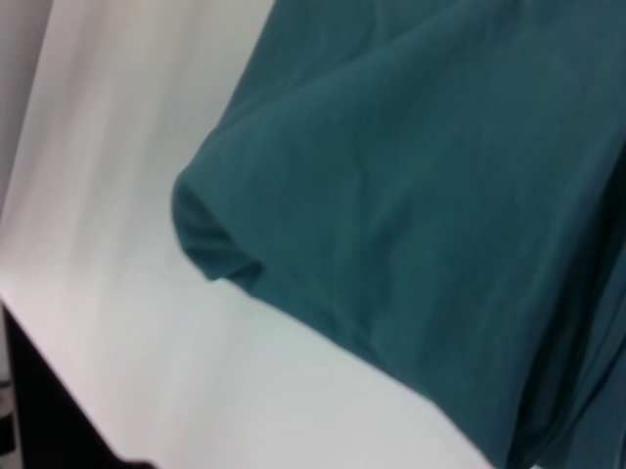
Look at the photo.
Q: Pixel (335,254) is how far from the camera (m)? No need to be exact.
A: 0.29 m
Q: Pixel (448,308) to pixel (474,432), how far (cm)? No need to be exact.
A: 5 cm
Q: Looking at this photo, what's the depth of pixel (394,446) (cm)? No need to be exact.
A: 28 cm
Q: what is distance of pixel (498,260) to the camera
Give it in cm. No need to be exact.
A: 24 cm
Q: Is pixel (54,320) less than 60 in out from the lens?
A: yes
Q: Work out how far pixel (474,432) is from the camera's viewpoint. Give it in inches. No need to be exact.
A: 9 in
